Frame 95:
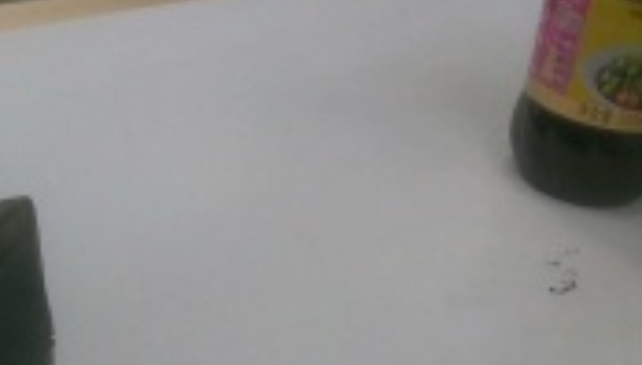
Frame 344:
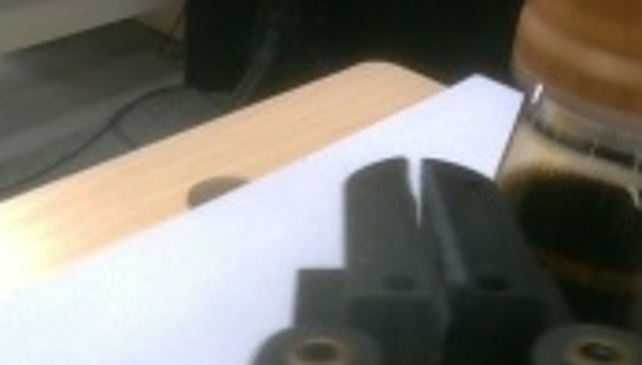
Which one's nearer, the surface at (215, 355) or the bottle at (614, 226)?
the bottle at (614, 226)
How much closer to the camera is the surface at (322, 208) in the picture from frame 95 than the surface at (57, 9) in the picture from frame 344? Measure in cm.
137.8 cm
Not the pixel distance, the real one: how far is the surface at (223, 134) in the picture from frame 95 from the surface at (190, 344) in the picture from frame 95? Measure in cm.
13.2 cm
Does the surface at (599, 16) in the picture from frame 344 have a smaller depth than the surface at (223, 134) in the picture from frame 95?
yes
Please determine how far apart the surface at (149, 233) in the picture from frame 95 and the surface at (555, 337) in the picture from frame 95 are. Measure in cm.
13.7 cm
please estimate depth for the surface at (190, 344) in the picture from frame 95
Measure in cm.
22.9 cm
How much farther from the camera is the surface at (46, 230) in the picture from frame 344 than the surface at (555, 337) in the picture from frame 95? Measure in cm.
22.6 cm
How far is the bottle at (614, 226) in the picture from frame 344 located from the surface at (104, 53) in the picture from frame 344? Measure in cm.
220.1 cm
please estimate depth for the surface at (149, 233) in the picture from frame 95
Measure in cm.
27.4 cm
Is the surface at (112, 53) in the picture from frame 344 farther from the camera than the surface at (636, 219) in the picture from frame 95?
yes
